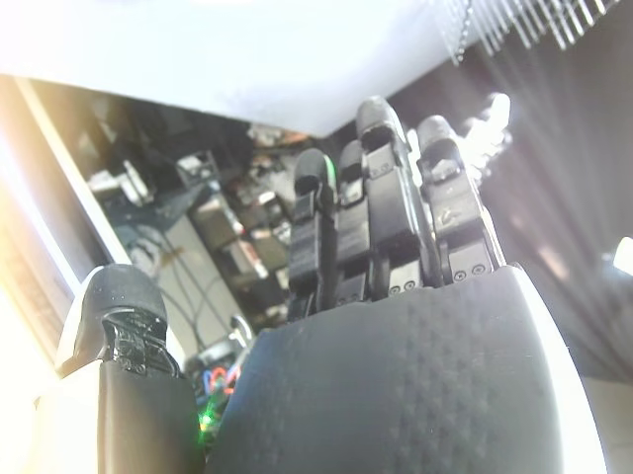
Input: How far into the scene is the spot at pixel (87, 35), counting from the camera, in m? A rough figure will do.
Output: Around 0.25 metres.
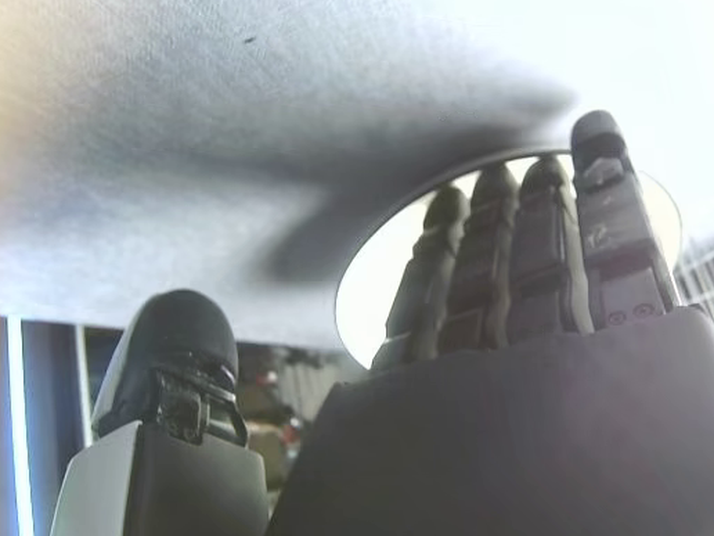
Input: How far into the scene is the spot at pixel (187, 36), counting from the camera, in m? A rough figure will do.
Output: Around 0.11 metres.
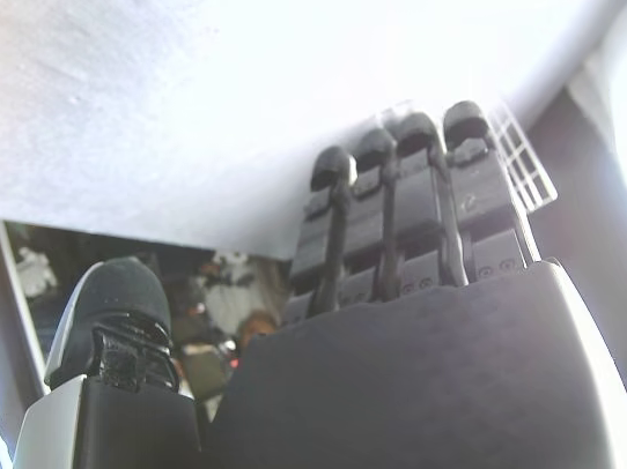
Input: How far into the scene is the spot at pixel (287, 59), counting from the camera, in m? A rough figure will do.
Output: Around 0.29 metres.
